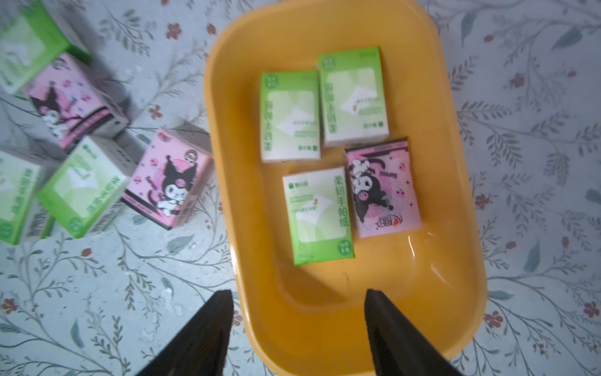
how much distance between gripper fingers and the pink packet at [78, 111]
Measure in inches. 10 inches
Relative to the gripper, is the pink pack at [387, 212] on the left? no
So is the green packet at [315, 190] left of the fingers, or right of them? right
What is the depth gap between the gripper fingertips and the pink pack at [387, 212], along the approach direction only (inches)? 3 inches
